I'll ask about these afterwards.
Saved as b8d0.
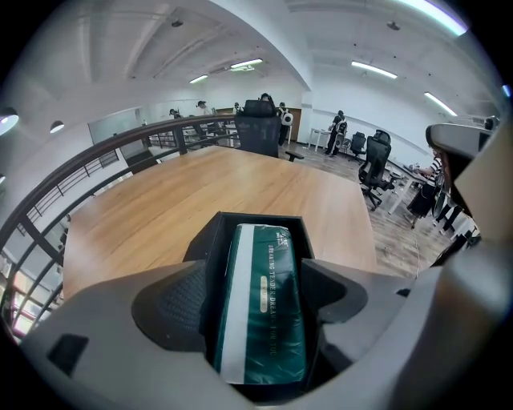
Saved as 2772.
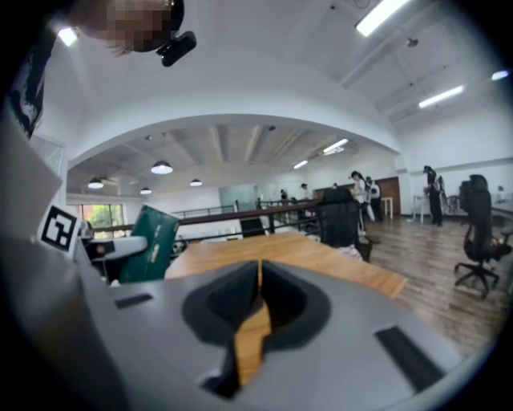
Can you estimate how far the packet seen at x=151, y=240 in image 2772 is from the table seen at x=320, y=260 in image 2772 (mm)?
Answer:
686 millimeters
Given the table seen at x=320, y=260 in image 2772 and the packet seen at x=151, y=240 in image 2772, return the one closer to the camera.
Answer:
The packet
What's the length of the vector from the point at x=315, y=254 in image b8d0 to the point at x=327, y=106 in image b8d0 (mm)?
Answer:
5160 millimeters
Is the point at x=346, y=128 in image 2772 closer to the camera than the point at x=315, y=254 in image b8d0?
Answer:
No
